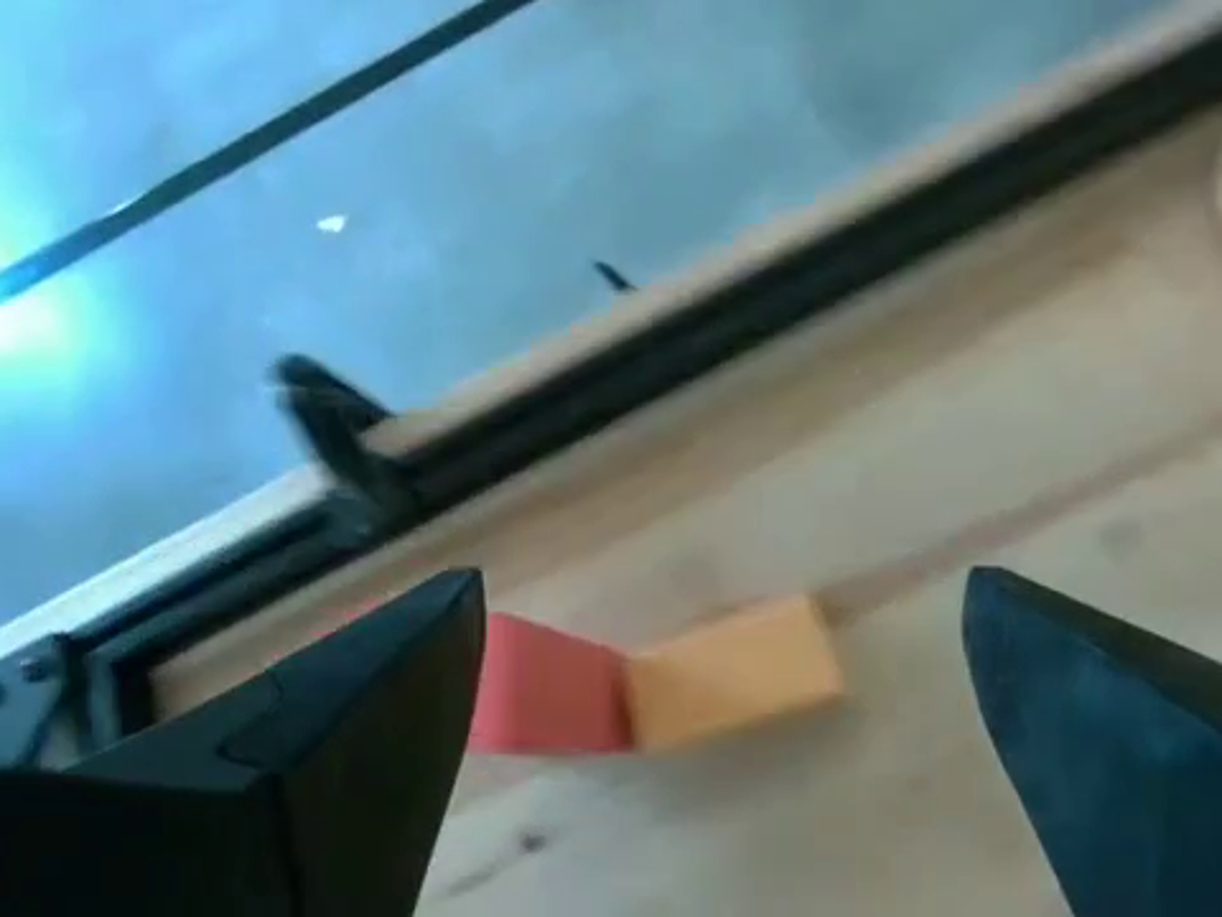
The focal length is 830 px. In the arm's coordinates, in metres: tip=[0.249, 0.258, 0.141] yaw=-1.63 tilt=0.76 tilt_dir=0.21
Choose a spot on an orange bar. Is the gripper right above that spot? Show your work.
Orange bar: pixel (726, 668)
Where the gripper would land: (815, 707)
Offset right in the image: about -0.025 m
Offset up in the image: about 0.012 m
Image right, in the arm's axes = (cos(yaw), sin(yaw)) = (cos(-1.63), sin(-1.63)) = (-0.059, -0.998)
Image up, in the arm's axes = (-sin(yaw), cos(yaw)) = (0.998, -0.059)
Move = offset right * image right + offset up * image up = -0.025 * (-0.059, -0.998) + 0.012 * (0.998, -0.059) = (0.013, 0.024) m
New position = tip + move = (0.249, 0.258) + (0.013, 0.024) = (0.262, 0.282) m
Length of the move = sqrt(0.013^2 + 0.024^2) = 0.027 m
Lined up (within 0.02 m)? 0.027 >= 0.02, so no
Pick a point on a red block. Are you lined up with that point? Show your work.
Red block: pixel (543, 689)
Where the gripper would land: (815, 707)
Offset right in the image: about -0.058 m
Offset up in the image: about 0.001 m
Image right, in the arm's axes = (cos(yaw), sin(yaw)) = (cos(-1.63), sin(-1.63)) = (-0.059, -0.998)
Image up, in the arm's axes = (-sin(yaw), cos(yaw)) = (0.998, -0.059)
Move = offset right * image right + offset up * image up = -0.058 * (-0.059, -0.998) + 0.001 * (0.998, -0.059) = (0.004, 0.058) m
New position = tip + move = (0.249, 0.258) + (0.004, 0.058) = (0.253, 0.316) m
Length of the move = sqrt(0.004^2 + 0.058^2) = 0.058 m
Lined up (within 0.02 m)? 0.058 >= 0.02, so no
